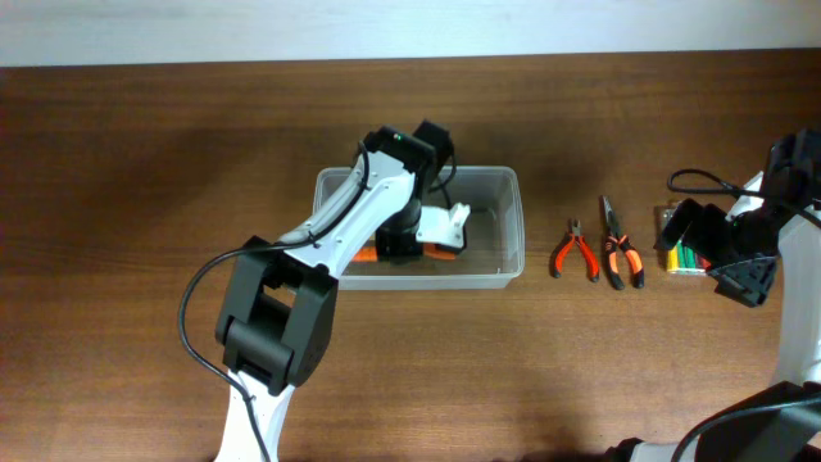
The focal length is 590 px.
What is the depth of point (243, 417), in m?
0.592
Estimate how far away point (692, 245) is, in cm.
68.4
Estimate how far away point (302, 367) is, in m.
0.521
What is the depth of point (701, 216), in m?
0.696
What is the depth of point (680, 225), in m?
0.712
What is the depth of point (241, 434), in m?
0.606
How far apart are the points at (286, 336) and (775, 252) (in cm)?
49.9
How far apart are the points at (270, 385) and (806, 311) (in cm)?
46.0
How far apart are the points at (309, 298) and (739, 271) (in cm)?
50.3
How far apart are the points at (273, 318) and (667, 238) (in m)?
0.477
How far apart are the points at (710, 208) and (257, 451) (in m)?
0.586
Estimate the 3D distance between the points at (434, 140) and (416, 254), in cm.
15.9
